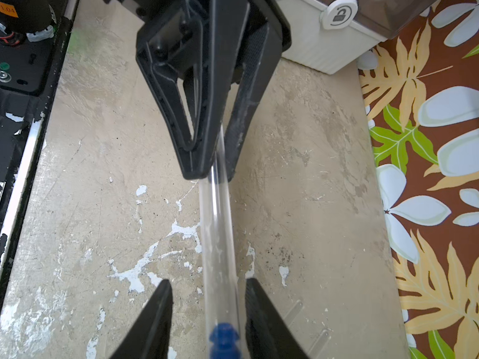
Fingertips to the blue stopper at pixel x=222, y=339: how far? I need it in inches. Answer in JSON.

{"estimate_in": 0.7}

